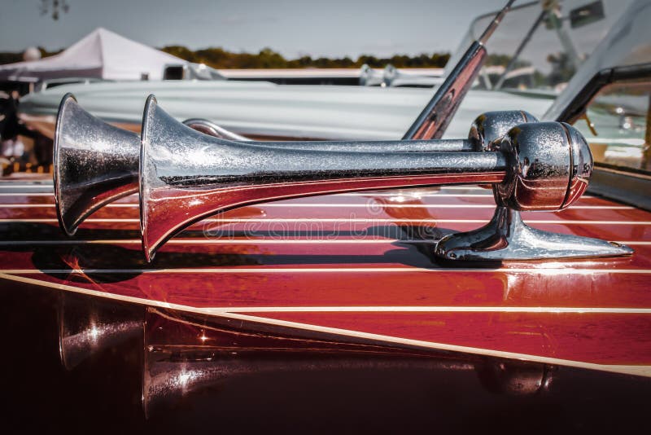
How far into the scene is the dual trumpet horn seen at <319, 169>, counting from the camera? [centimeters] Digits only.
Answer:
49.7
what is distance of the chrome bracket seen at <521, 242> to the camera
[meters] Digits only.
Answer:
0.568
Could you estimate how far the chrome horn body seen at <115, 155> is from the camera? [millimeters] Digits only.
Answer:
582
